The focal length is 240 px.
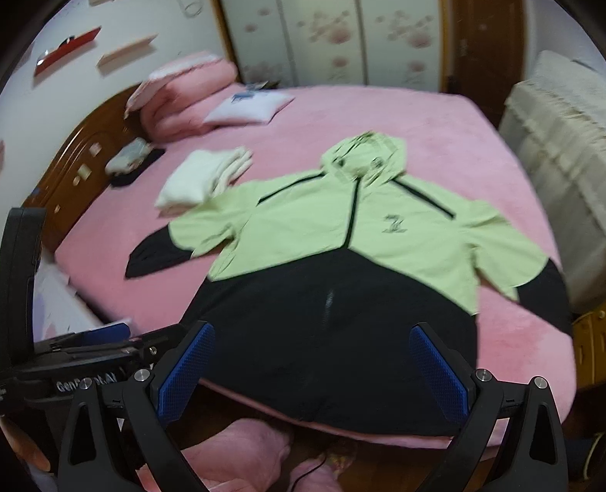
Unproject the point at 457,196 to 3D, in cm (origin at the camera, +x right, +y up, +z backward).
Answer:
(50.8, 16.7, -65.4)

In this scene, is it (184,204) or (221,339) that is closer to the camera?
(221,339)

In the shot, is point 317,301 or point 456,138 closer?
point 317,301

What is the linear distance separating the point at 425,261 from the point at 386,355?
0.845 feet

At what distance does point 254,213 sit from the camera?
0.777 metres

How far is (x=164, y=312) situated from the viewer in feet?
2.025

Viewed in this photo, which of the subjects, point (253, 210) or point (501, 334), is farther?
point (253, 210)

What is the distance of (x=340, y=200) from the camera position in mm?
751

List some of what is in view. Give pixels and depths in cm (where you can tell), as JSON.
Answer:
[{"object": "folded white garment", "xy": [201, 180], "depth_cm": 85.4}, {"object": "white pillow", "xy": [251, 107]}, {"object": "draped cabinet", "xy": [564, 149]}]

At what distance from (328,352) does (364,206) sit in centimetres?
44.5

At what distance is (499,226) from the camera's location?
0.537 m

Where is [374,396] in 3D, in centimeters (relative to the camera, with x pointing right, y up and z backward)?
(14.0, -29.6, -38.4)

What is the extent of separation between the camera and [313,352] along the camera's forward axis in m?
0.465

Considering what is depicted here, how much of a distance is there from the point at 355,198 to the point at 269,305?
431 millimetres

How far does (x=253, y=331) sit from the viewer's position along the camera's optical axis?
51.6 centimetres

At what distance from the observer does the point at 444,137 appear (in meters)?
0.920

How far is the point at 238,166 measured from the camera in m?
0.934

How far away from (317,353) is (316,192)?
1.727ft
